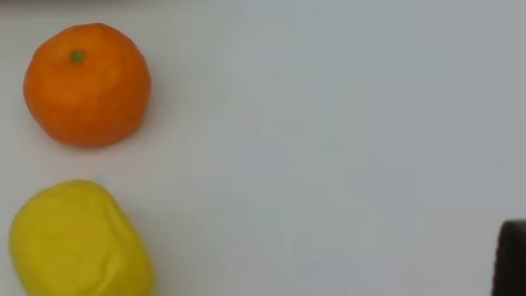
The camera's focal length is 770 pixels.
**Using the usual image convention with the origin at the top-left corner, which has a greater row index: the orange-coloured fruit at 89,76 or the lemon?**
the lemon

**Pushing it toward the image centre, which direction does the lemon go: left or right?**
right

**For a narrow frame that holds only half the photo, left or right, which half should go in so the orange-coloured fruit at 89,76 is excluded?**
right

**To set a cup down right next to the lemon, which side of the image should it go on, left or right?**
left

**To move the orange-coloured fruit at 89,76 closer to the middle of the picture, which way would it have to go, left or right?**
right

